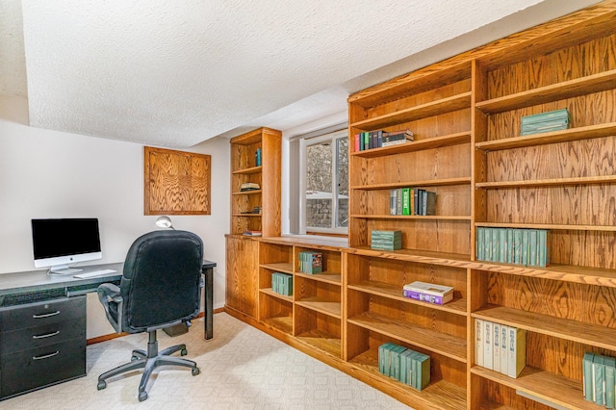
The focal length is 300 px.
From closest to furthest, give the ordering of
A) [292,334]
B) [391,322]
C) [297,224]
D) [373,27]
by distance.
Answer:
[373,27], [391,322], [292,334], [297,224]

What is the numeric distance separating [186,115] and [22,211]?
173 centimetres

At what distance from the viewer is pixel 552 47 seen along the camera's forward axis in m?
1.66

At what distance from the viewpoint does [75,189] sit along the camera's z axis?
294 centimetres

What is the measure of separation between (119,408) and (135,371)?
0.50m

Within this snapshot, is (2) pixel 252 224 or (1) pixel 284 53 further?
(2) pixel 252 224

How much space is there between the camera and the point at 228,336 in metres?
3.11

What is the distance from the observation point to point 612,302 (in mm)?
1524

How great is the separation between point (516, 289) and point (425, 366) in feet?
2.54

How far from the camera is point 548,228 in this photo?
1.59 meters

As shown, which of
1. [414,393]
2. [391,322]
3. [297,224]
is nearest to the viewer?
[414,393]

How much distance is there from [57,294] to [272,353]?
1.78m

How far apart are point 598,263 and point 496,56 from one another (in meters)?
1.25

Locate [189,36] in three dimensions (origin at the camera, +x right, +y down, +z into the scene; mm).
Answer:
(-527, -750, 1342)

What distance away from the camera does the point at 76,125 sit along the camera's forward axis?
2.67m

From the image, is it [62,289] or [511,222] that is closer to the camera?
[511,222]

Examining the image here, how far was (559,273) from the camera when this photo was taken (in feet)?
4.74

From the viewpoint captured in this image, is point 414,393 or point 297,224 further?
point 297,224

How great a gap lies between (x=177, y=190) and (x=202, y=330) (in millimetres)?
1615

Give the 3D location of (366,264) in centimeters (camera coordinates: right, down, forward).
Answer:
(50, 51, 258)

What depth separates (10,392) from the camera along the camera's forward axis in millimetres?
2070

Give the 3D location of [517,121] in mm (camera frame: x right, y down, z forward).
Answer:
(1276, -508, 1844)

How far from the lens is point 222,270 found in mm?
3943
